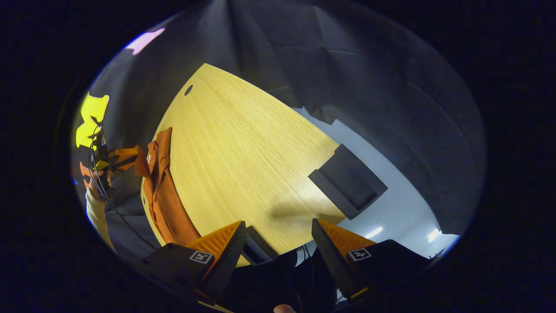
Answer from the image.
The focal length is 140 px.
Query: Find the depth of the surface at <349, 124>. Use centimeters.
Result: 75.5 centimeters
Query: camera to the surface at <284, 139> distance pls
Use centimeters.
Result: 18.5 centimeters
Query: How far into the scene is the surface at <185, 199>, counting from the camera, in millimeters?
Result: 288 millimeters
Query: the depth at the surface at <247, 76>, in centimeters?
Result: 69.2 centimeters
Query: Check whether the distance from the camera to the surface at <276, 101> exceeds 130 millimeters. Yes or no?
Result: yes
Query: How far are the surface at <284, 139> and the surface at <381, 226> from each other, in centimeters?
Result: 94.2 centimeters
